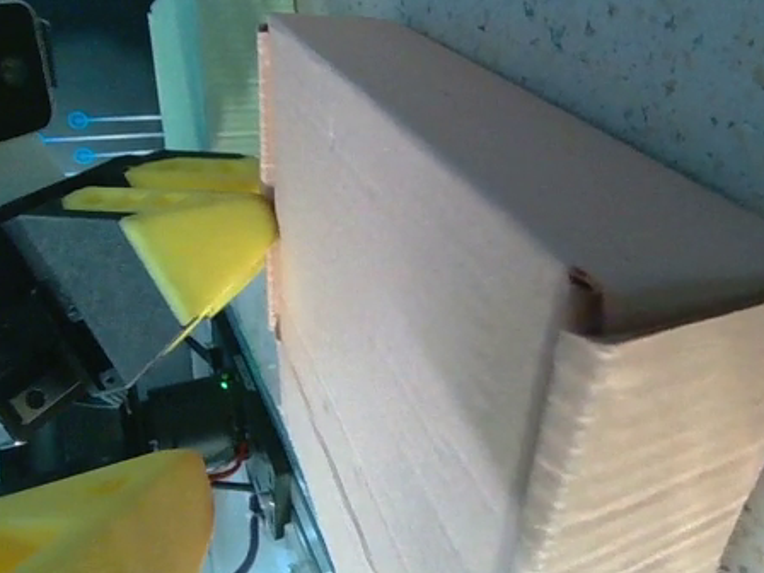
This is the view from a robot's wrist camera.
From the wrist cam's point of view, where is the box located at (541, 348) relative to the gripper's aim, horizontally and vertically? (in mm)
5mm to the right, 27mm up
